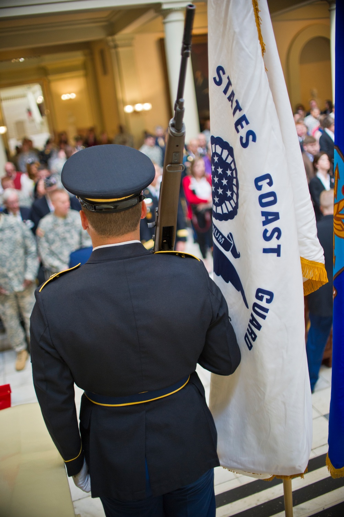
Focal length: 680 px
[request] How far into the scene is the soldier's peaked cap located at (107, 177), counting from the camera? Report lengths in feet. Digits only.
[reply] 6.5
[request] How far into the scene is the dark blue dress jacket located at (132, 356), counting from the camera? Report lengths in feet. Digits only.
[reply] 6.6
[request] How far into the scene is the spot at (285, 223), counting from the camera? Report lengths in feet. Digits only.
[reply] 7.0
[request] How far into the scene is the dark blue trousers located at (317, 344), counting from the camera? Report lengths in feet. Digits only.
[reply] 12.0
[request] How far into the scene is the spot at (255, 330), counting from the camera? Report lengths in feet. Digits only.
[reply] 7.3
